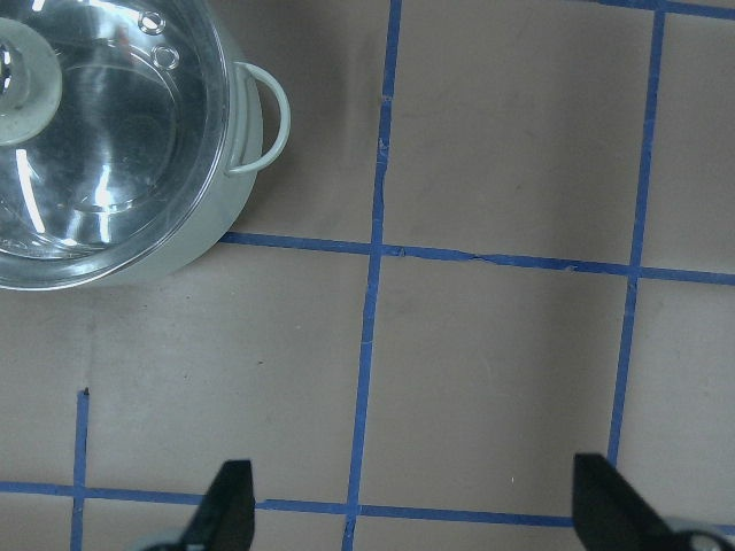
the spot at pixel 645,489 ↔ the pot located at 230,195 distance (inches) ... 18.0
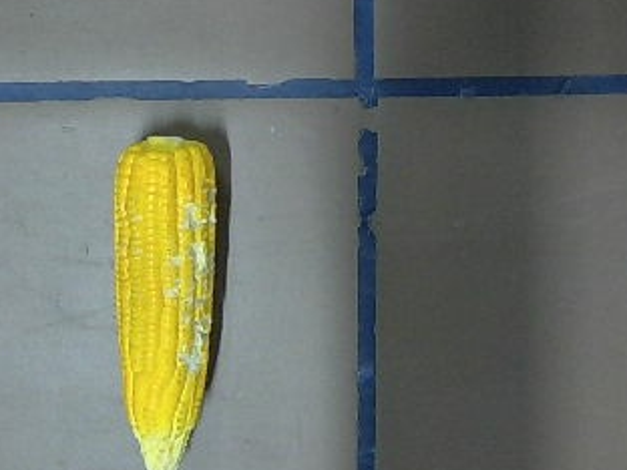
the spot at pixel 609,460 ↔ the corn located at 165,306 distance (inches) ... 10.4
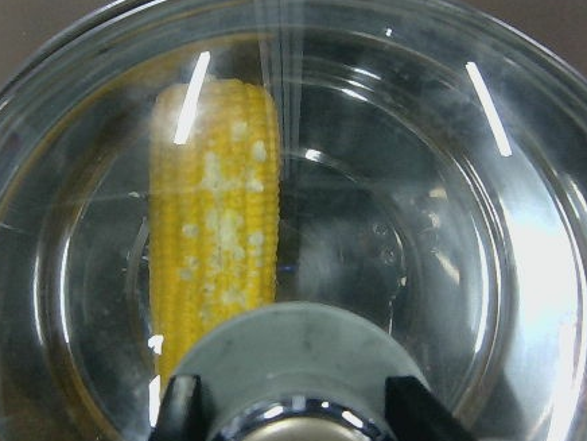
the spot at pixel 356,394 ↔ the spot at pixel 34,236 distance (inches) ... 4.9
